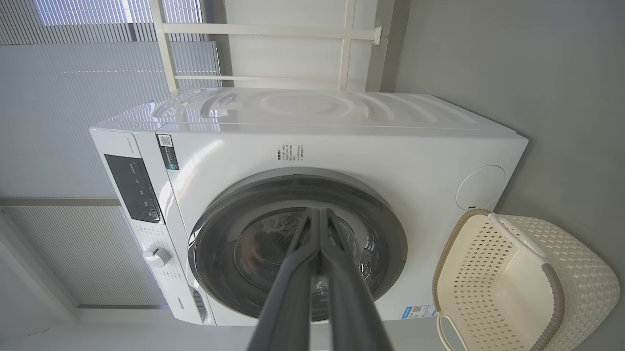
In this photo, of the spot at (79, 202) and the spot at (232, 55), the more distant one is the spot at (79, 202).
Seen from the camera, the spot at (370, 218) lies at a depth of 43.7 centimeters.
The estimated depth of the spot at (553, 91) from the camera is 39.8 centimeters.
